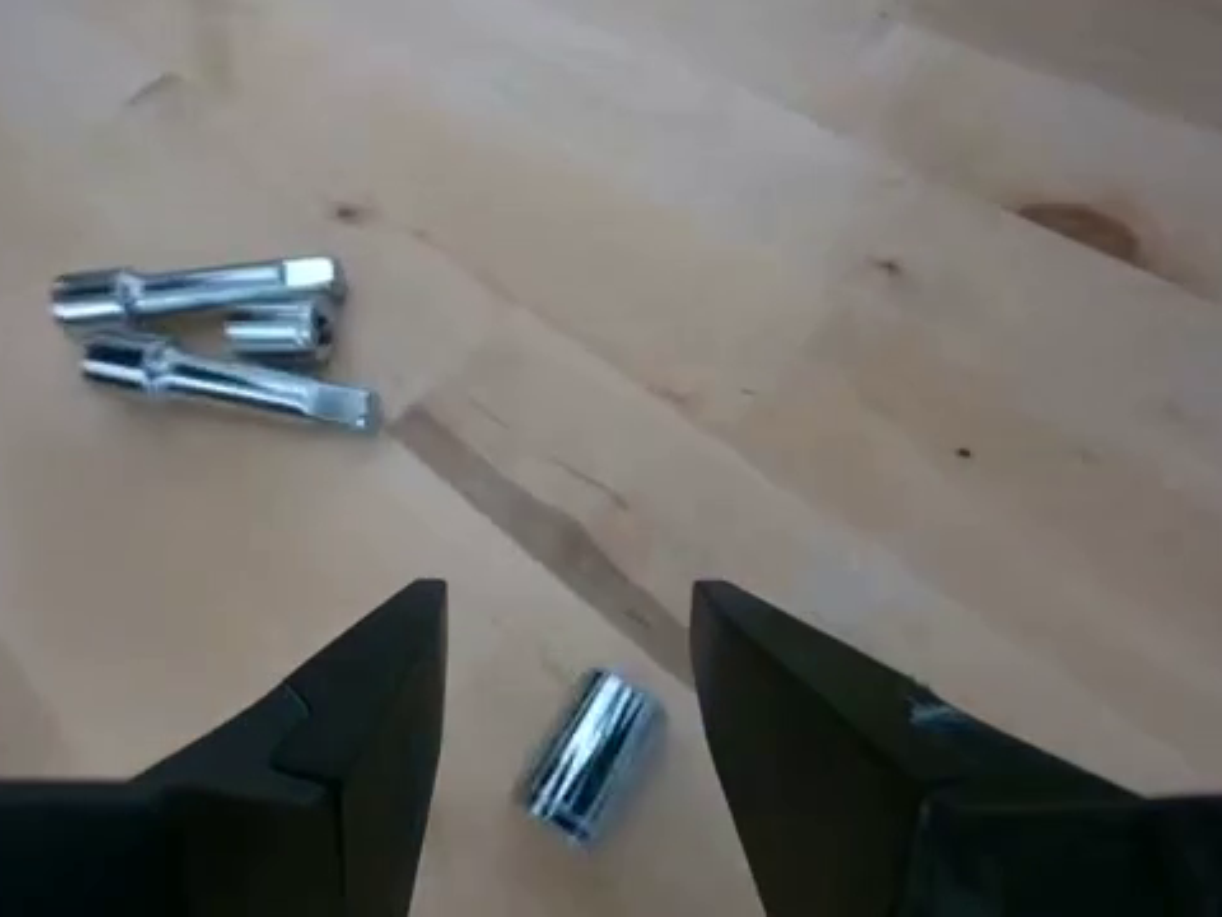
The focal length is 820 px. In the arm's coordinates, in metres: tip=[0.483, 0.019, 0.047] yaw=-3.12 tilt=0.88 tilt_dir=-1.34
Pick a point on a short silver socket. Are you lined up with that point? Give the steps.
Short silver socket: at (586, 747)
Spot straight below the gripper: (609, 669)
Offset right in the image ≈ -0.004 m
Offset up in the image ≈ -0.013 m
Image right, in the arm's axes = (cos(yaw), sin(yaw)) = (cos(-3.12), sin(-3.12)) = (-1.000, -0.022)
Image up, in the arm's axes = (-sin(yaw), cos(yaw)) = (0.022, -1.000)
Move = offset right × image right + offset up × image up = -0.004 × (-1.000, -0.022) + (-0.013) × (0.022, -1.000) = (0.004, 0.013) m
New position = tip + move = (0.483, 0.019) + (0.004, 0.013) = (0.487, 0.032) m
Length of the move = √(0.004² + 0.013²) = 0.014 m
Lined up (within 0.02 m)? 0.014 < 0.02, so yes
